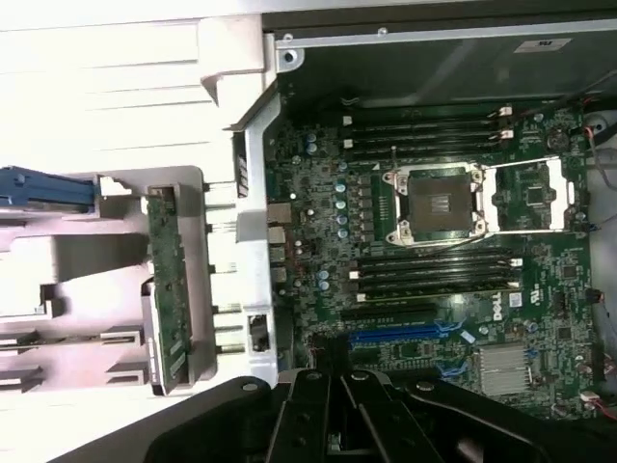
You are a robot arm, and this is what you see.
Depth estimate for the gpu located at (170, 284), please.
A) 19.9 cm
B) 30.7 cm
B
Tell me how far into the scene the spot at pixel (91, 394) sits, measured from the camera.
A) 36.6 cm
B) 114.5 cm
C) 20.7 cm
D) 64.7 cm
A
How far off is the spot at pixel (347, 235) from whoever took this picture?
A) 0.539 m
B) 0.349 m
B
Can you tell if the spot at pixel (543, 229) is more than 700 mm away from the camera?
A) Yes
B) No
B
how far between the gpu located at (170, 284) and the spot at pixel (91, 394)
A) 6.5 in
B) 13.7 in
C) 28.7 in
A
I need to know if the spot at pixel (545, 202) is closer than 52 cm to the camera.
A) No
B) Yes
B
